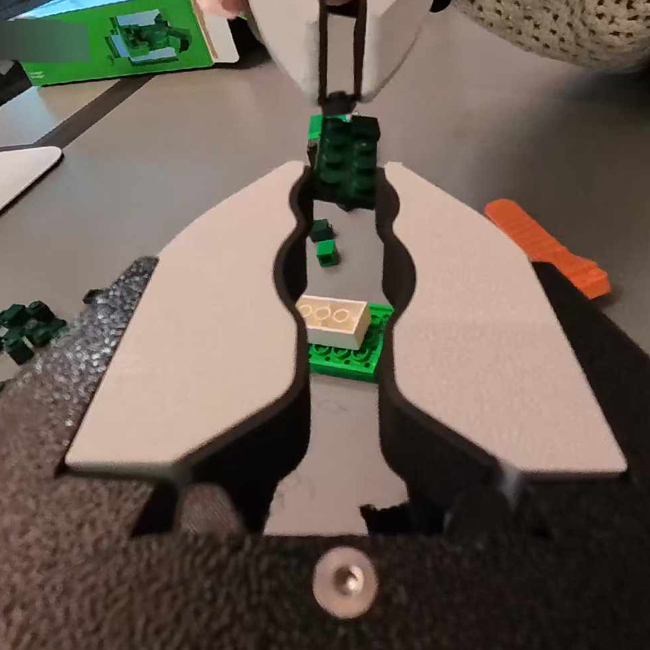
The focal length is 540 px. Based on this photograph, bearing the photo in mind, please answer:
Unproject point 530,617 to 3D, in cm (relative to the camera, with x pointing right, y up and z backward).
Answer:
(1.8, -2.4, -5.4)

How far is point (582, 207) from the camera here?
0.238 meters

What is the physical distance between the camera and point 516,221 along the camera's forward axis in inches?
9.21

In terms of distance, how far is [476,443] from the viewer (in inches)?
2.75

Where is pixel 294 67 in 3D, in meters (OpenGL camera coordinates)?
(-0.008, 0.070, -0.133)

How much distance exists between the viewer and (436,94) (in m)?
0.349

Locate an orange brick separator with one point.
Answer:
[549,250]

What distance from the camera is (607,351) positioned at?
80 mm

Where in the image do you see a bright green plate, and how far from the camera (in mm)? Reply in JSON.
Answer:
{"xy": [348, 361], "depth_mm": 208}

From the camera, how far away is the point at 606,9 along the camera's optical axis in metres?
0.227

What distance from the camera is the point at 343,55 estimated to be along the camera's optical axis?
433 millimetres

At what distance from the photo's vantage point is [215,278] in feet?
0.299

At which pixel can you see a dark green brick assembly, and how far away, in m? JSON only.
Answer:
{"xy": [348, 156], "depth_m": 0.134}

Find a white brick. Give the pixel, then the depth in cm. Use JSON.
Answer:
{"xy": [335, 323], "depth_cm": 21.0}

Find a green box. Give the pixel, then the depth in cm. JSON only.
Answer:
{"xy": [128, 37], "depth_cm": 50.5}
